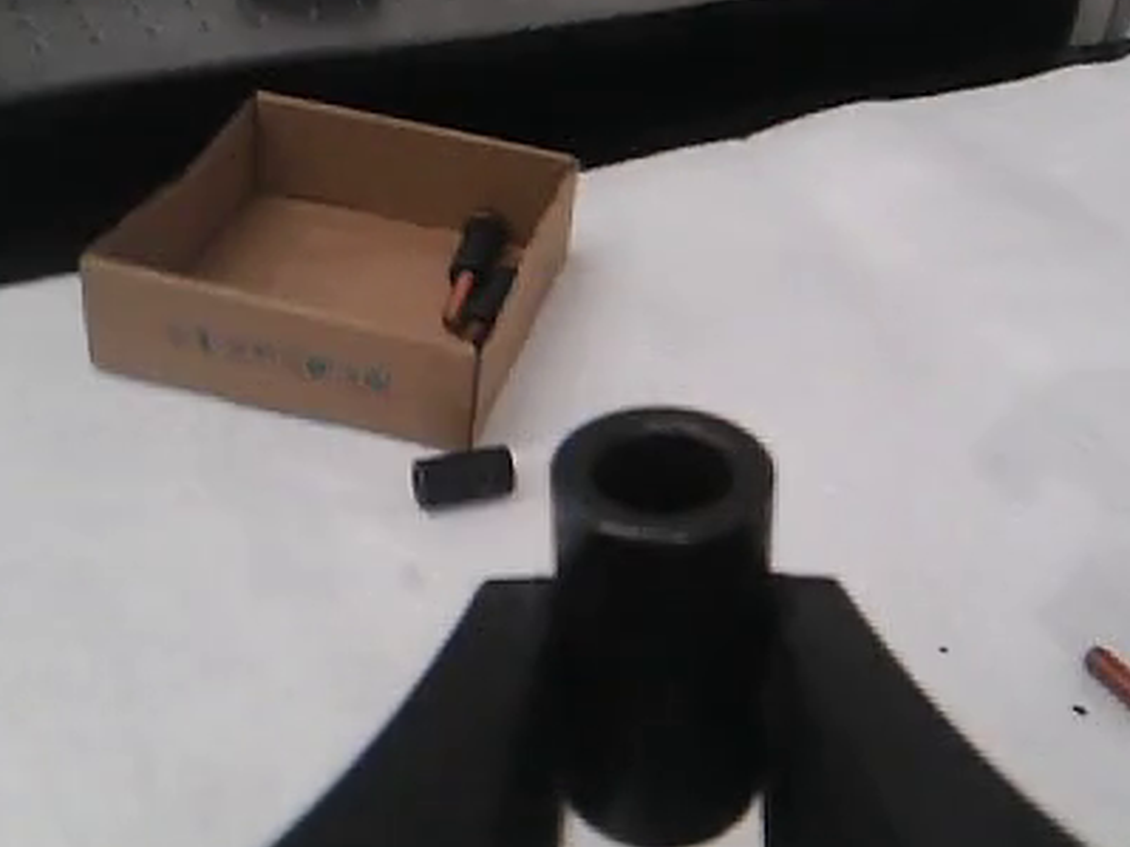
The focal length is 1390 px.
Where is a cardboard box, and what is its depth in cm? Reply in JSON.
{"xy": [344, 236], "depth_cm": 59.5}
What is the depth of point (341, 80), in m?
0.629
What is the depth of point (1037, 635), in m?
0.458
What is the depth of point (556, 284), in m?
0.590
